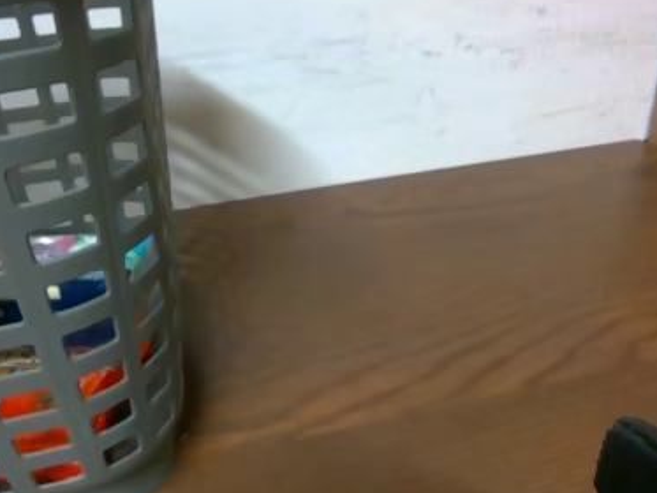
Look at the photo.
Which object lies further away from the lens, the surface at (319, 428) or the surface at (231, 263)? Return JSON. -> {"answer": "surface at (231, 263)"}
